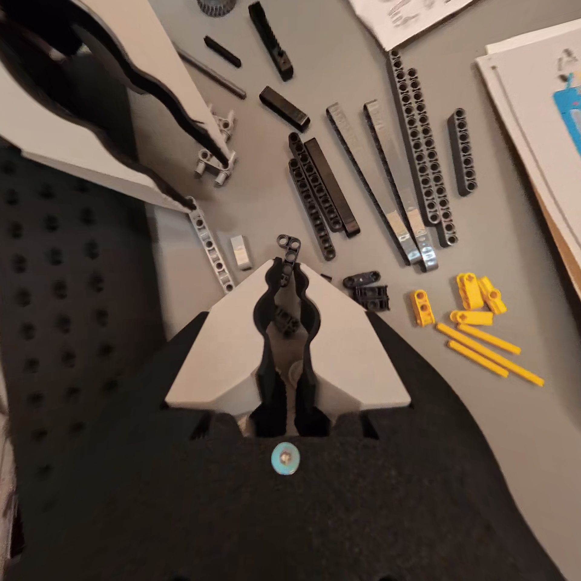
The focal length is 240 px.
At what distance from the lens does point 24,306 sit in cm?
15.1

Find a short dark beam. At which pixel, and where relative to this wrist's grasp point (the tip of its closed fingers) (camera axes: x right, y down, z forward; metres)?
(462, 151), offset (0.113, -0.076, 0.008)

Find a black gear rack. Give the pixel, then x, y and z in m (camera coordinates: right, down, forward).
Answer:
[270, 41], at (-0.013, -0.169, 0.165)

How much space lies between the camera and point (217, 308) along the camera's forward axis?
0.097m

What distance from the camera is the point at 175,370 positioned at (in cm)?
7.2

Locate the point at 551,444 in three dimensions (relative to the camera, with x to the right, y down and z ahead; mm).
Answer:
(163, 96, 153)

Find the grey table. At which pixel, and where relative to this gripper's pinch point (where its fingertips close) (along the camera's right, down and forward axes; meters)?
(314,47), offset (0.018, -0.155, 0.019)

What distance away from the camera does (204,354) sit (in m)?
0.077

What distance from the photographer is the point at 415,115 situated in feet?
0.517

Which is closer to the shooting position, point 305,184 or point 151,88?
point 151,88

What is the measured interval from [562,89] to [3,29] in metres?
0.298

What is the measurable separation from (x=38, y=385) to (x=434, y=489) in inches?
8.24

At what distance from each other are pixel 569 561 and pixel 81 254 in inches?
13.98

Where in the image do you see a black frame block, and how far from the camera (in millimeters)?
[372, 297], 155 millimeters

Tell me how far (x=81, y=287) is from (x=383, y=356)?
0.578 ft

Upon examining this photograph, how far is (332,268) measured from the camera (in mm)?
165

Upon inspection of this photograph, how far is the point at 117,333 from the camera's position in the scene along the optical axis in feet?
0.490

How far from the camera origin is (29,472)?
14.7 centimetres

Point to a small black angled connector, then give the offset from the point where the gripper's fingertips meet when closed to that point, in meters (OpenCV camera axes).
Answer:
[288, 251], offset (0.000, -0.011, 0.009)

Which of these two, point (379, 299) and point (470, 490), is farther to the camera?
point (379, 299)

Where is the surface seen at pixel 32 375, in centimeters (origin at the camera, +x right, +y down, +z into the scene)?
(-15.8, 5.2, 14.9)

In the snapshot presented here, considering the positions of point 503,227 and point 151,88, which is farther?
point 503,227
